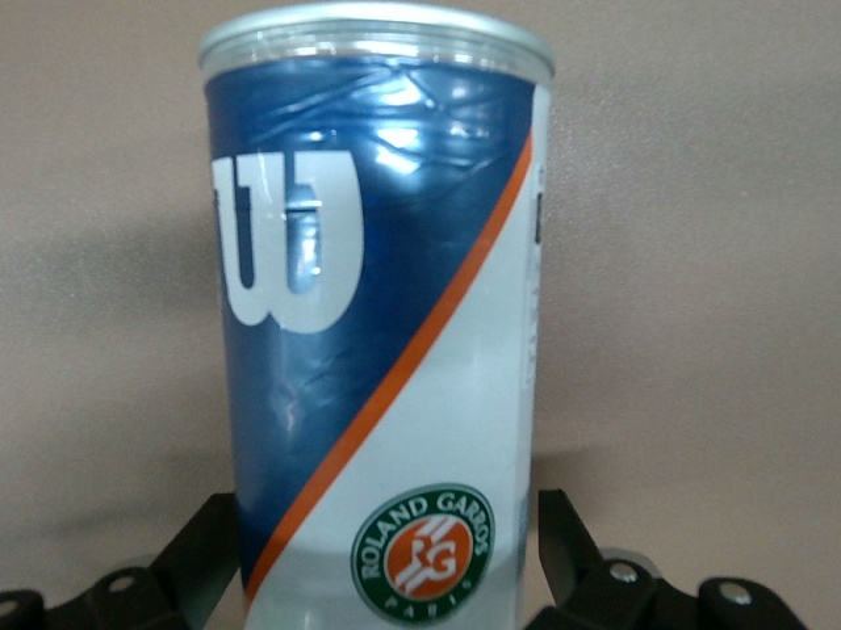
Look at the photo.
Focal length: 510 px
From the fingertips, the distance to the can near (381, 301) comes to 99 mm.
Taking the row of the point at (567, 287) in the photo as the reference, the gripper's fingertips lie below it.
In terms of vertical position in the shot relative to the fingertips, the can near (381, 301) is further up.
